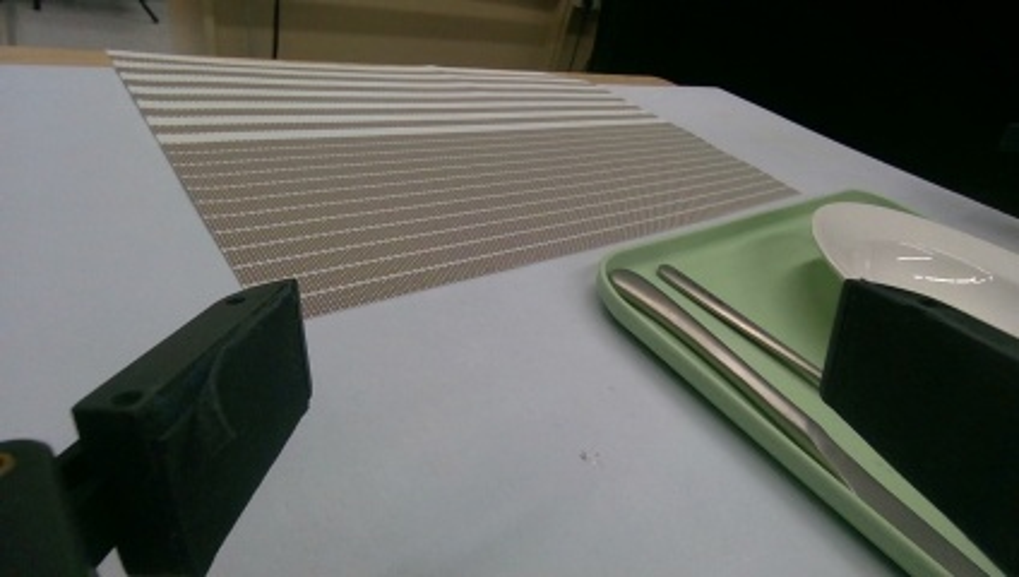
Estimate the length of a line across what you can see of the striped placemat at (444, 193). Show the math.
Actual size: about 36.3 cm
Edge pixels: (184, 181), (744, 208)
Size in pixels = sqrt((744 - 184)^2 + (208 - 181)^2) = 561 px
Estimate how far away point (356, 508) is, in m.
0.142
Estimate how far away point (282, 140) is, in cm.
30.2
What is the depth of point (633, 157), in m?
0.424
